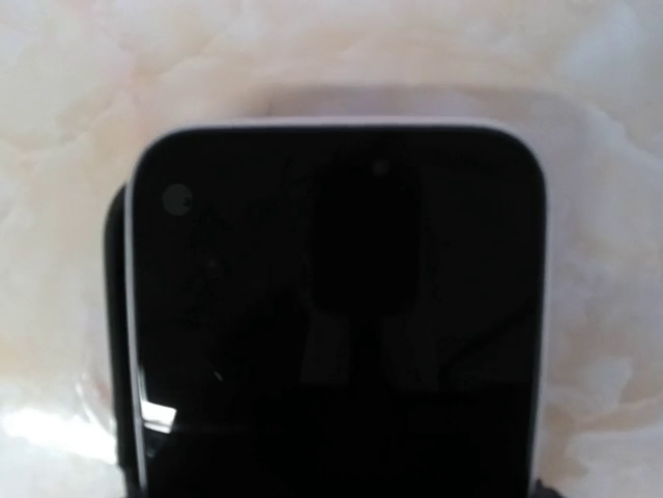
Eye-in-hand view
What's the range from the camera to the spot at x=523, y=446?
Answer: Roughly 10.2 cm.
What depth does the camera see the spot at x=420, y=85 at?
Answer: Roughly 10.7 cm.
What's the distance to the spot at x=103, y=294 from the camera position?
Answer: Roughly 11.1 cm.
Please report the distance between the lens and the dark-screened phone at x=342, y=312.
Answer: Roughly 9.9 cm.
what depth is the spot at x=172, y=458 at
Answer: Roughly 10.3 cm.
